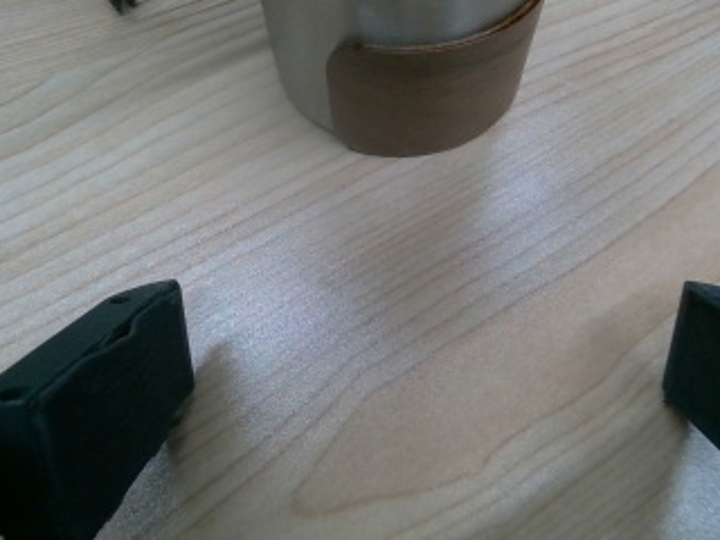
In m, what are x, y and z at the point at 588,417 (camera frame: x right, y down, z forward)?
(0.044, 0.029, 0.092)

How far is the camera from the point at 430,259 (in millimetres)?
109

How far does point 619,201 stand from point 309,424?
8.7 centimetres

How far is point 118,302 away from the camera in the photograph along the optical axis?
7.8 cm

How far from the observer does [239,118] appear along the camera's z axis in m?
0.129

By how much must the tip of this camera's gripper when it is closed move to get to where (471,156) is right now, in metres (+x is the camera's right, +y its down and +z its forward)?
(0.014, -0.036, 0.008)

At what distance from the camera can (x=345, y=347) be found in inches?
3.96

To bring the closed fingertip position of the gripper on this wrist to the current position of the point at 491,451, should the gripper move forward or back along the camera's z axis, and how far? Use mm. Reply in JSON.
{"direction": "back", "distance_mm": 22}

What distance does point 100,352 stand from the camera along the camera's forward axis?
6.5 centimetres

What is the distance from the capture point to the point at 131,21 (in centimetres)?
14.7

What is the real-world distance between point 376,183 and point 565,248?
0.152 ft

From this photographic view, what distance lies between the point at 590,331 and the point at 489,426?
30 mm

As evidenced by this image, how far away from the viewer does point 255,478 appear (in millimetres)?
90

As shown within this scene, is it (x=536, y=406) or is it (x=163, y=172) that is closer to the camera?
(x=536, y=406)

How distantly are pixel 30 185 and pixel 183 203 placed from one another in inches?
1.52

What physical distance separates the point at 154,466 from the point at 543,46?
0.471ft

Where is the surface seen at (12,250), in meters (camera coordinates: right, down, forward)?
(-0.079, -0.004, 0.113)

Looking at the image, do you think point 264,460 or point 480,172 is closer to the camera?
point 264,460

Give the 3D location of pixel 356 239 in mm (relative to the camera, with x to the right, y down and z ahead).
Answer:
(-1, -7, 112)

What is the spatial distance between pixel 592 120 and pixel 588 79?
0.049ft

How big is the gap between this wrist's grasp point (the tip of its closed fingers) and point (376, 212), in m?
0.023

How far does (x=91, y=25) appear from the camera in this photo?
0.481 ft

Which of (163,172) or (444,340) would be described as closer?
(444,340)

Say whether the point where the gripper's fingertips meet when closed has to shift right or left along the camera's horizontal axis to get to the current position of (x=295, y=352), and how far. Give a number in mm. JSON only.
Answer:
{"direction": "left", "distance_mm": 27}

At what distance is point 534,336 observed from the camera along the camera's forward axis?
0.328ft
